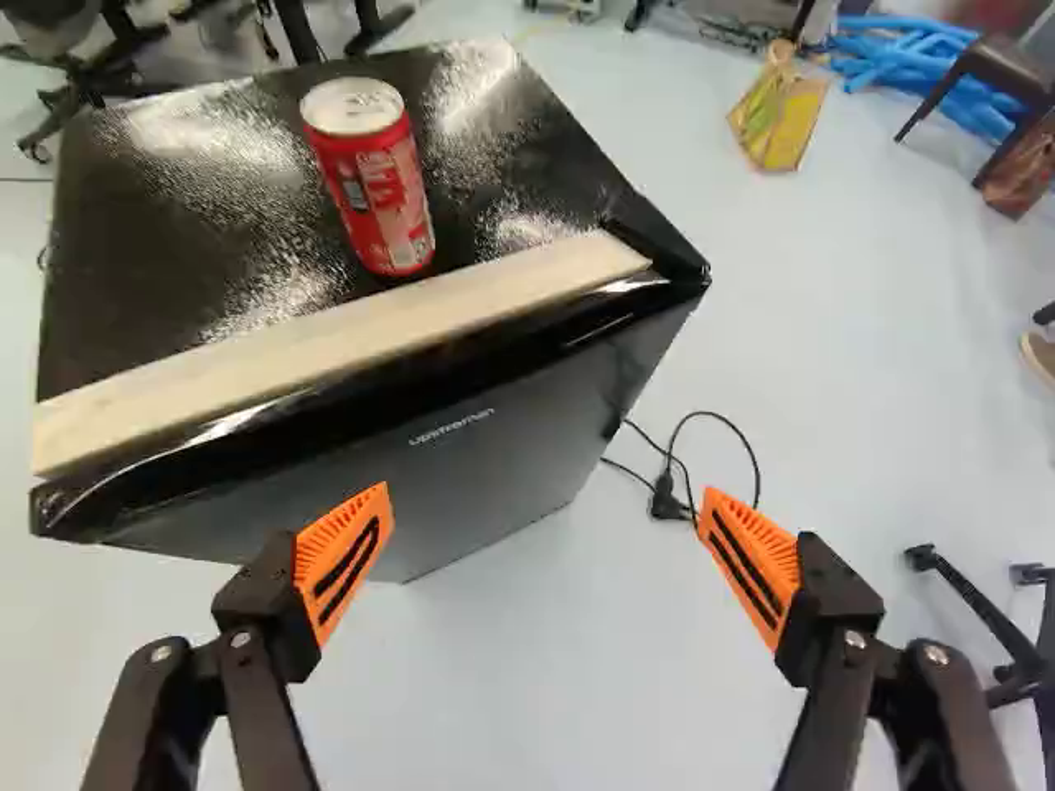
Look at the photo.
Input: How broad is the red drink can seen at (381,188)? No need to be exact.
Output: Looks like 2 inches.
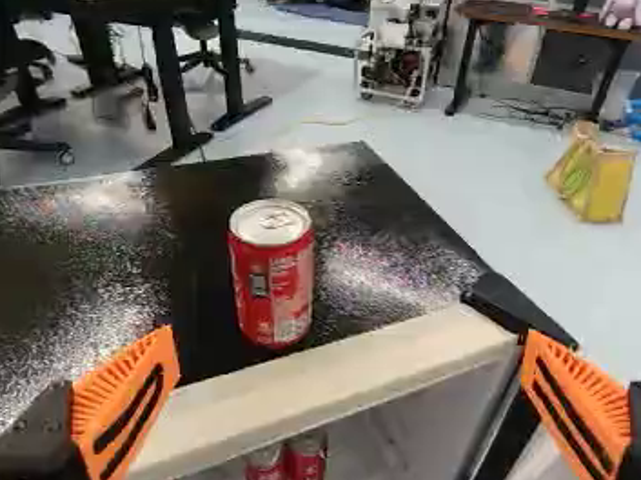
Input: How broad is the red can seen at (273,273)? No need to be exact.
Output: Looks like 2 inches.
